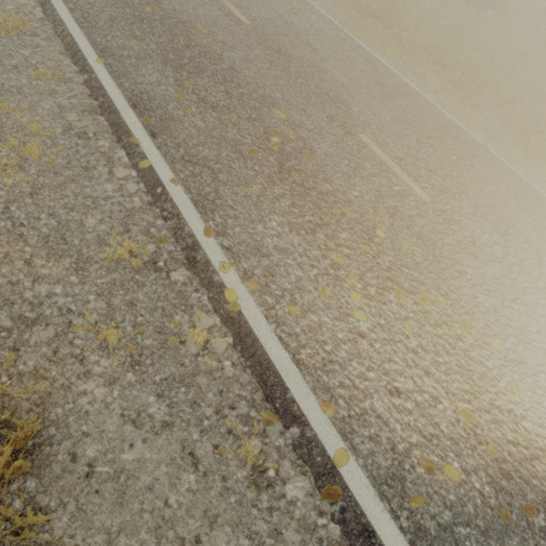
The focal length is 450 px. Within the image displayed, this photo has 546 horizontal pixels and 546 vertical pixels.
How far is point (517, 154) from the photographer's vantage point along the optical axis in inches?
398

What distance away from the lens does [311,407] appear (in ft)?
12.4

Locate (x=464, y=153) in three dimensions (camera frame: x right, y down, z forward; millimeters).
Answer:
(3366, -2191, 8603)

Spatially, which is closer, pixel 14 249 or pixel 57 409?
pixel 57 409

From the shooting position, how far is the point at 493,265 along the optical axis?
20.3 ft

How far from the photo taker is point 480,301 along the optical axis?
5575 mm

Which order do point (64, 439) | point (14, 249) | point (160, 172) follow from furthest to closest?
point (160, 172) → point (14, 249) → point (64, 439)

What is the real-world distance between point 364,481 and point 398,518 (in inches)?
12.1

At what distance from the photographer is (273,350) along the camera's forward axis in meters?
3.96

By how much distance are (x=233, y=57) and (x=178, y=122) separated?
247 centimetres

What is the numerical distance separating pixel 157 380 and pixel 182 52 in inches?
211

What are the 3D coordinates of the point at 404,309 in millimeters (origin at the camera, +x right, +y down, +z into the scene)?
(1300, 357, 4934)

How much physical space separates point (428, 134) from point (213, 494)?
7.31 m

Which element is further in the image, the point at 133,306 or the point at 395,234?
the point at 395,234

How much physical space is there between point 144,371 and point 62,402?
2.12 feet

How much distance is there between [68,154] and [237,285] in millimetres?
2367

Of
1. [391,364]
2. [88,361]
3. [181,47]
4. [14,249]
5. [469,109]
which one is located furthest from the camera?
[469,109]

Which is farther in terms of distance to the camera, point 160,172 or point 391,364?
point 160,172

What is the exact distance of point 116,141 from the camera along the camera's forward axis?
16.4 ft

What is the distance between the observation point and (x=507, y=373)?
4951mm

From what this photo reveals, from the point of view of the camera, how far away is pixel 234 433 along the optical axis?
350cm

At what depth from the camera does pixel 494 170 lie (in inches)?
341

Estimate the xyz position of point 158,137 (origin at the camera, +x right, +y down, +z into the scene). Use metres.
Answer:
(-1.38, -1.63, 5.16)
